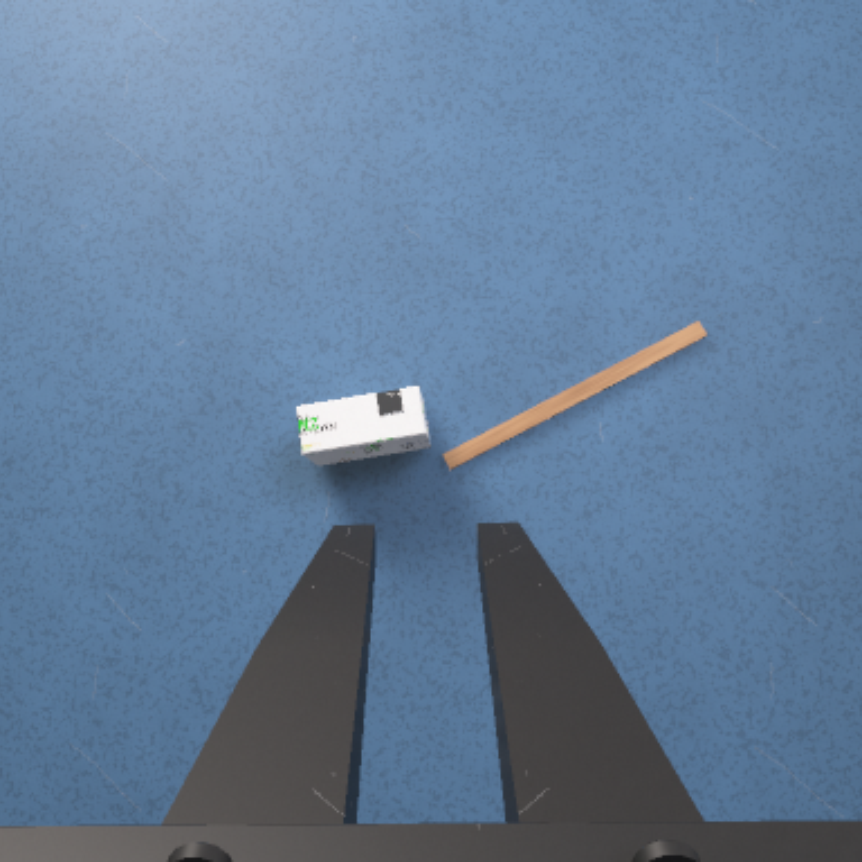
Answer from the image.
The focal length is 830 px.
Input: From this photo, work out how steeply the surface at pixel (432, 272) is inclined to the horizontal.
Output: 0°
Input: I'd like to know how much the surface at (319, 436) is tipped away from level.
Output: 1°
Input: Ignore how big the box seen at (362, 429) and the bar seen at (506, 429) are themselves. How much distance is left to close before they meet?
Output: 0.9 cm
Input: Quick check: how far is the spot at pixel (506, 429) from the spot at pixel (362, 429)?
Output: 9.5 cm
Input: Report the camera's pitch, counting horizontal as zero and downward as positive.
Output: 80°
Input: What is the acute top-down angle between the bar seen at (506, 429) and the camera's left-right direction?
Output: 27°
